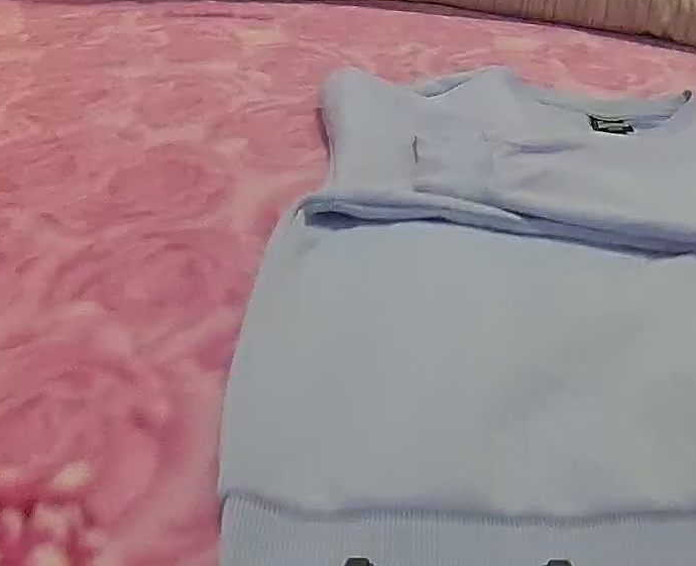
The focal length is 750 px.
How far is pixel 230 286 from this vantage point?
39.5 cm

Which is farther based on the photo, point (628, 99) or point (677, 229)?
point (628, 99)

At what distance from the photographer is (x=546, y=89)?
0.666 m

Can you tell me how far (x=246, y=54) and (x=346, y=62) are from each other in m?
0.100

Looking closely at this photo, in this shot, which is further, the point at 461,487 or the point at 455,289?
the point at 455,289

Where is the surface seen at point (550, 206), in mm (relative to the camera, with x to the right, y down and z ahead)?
(120, -48, 435)

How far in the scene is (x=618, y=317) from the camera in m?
0.359

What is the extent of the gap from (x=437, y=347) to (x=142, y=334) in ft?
0.474

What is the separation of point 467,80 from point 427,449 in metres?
0.432

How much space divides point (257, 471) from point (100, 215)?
0.249m

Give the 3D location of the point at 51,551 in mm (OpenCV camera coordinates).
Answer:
(-115, 95, 252)

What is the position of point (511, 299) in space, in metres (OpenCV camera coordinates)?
(0.083, 0.008, 0.370)

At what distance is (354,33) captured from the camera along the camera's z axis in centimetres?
76.8

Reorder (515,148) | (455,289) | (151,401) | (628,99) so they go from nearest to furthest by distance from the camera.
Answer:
(151,401) < (455,289) < (515,148) < (628,99)

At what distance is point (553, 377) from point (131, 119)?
42.4cm

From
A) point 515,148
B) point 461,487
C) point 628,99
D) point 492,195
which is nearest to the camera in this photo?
point 461,487

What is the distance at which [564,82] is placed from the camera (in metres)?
0.689

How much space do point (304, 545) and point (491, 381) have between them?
0.118 m

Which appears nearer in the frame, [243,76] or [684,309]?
[684,309]

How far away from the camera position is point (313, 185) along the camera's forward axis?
0.499 metres

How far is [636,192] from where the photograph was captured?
0.474 meters

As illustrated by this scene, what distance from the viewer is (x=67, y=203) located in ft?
1.566

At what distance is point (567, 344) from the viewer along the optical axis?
13.50 inches
